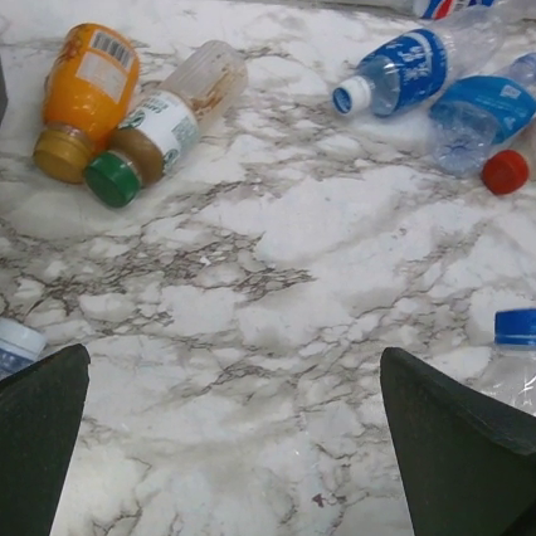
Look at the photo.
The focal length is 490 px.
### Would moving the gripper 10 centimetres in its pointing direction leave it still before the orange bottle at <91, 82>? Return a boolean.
true

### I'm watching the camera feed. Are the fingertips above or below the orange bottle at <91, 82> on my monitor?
The fingertips appear below the orange bottle at <91, 82> in the picture.

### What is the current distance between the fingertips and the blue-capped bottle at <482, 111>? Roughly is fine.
About 43 centimetres straight-line.

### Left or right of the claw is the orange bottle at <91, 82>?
Confirmed: left.

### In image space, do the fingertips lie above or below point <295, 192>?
In the picture, the fingertips are below point <295, 192>.

